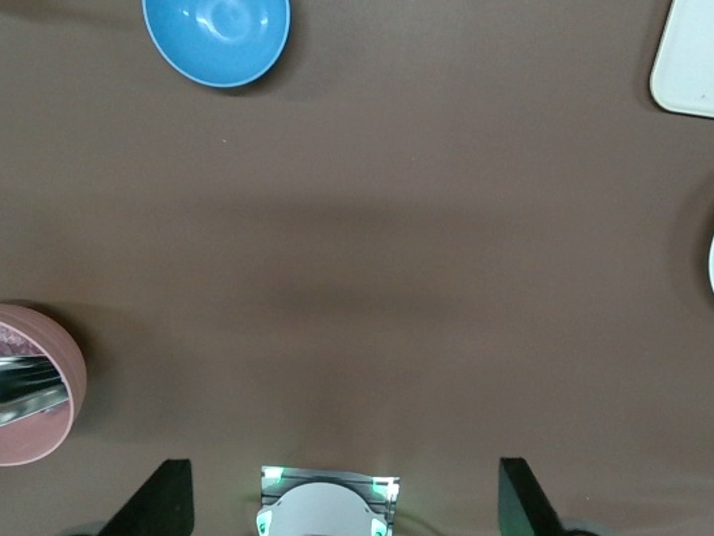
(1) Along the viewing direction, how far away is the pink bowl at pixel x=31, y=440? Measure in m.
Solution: 0.626 m
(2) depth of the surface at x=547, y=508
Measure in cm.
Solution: 11.7 cm
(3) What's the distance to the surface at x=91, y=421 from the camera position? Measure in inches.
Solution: 27.5 in
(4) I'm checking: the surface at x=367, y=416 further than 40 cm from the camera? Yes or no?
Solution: yes
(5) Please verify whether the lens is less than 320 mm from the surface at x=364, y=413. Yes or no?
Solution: no
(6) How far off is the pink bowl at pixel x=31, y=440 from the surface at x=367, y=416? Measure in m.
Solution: 0.404 m
